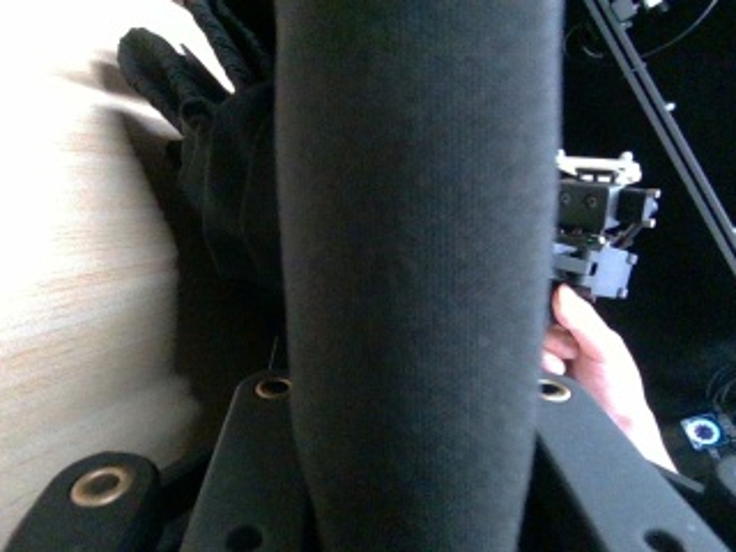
> Is a black cloth visible?
Yes
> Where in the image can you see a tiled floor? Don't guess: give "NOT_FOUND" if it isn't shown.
NOT_FOUND
> dist pixel [670, 247] to pixel [727, 373], in cm? Reply in plain English.
About 32.9 cm, straight-line.
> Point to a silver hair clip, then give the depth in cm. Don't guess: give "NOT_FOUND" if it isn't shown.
NOT_FOUND
